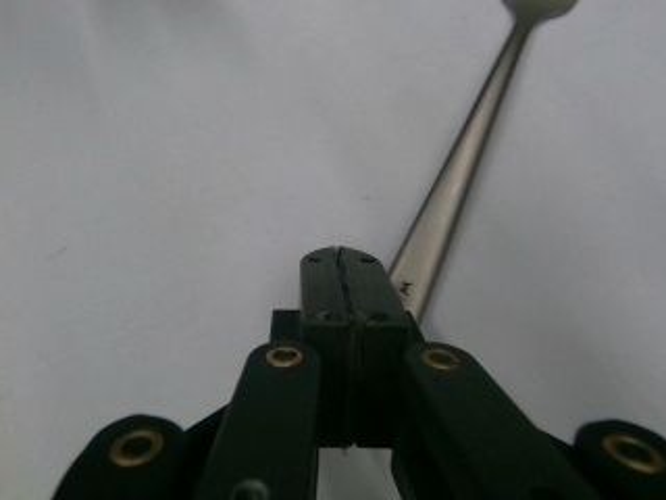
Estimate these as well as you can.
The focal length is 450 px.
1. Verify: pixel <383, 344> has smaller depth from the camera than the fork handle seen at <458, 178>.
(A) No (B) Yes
B
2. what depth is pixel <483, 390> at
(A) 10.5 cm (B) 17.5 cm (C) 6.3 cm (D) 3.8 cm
C
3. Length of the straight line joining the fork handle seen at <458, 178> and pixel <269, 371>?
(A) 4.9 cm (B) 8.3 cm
B
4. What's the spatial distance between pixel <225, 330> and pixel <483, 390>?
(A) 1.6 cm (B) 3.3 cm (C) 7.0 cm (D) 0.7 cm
C
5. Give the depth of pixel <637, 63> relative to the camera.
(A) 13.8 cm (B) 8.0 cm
A
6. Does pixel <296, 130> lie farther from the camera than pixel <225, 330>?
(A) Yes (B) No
A
